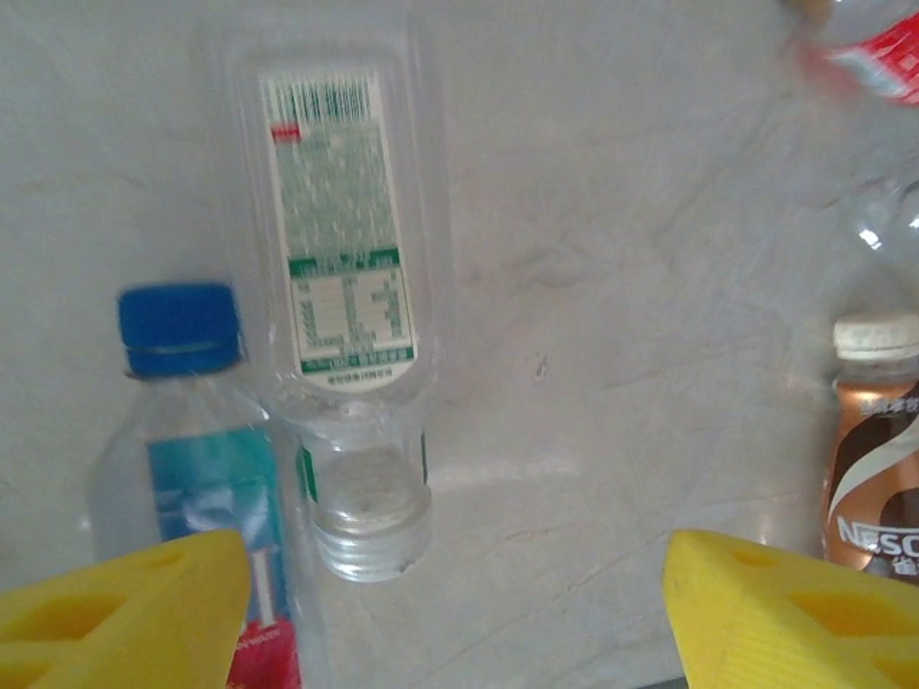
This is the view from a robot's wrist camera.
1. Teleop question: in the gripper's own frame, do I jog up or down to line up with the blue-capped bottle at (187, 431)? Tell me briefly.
It's down in the gripper's frame.
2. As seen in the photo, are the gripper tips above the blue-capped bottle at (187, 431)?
No.
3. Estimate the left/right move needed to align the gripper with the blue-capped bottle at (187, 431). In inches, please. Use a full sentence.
The lateral shift required before the jaws line up with the blue-capped bottle at (187, 431) is 3.5 in to the left.
